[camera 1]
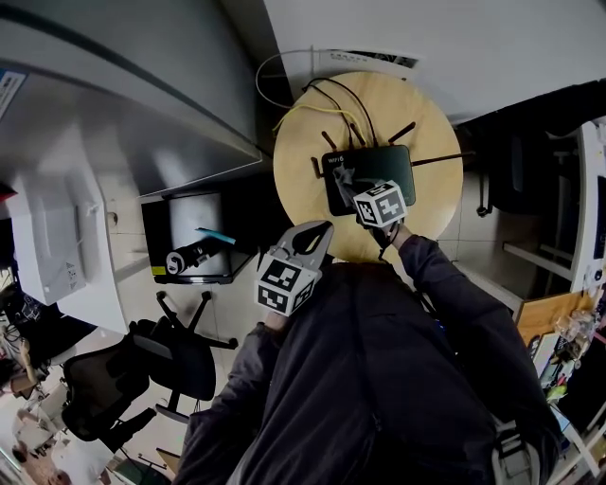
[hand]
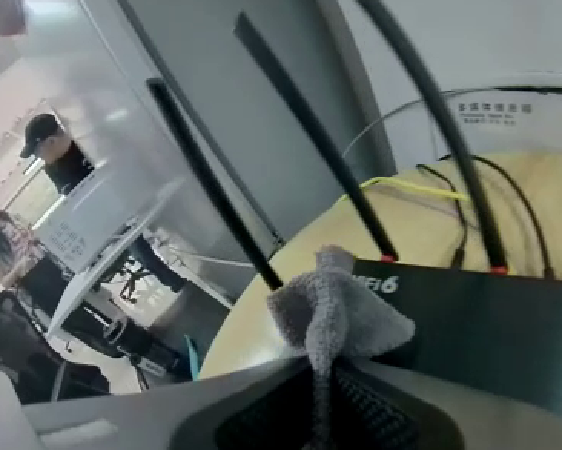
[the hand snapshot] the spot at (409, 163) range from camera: 40.8 centimetres.
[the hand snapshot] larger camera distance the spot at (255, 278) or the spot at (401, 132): The spot at (401, 132).
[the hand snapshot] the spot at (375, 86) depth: 35.6 centimetres.
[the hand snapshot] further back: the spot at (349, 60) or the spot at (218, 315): The spot at (218, 315).
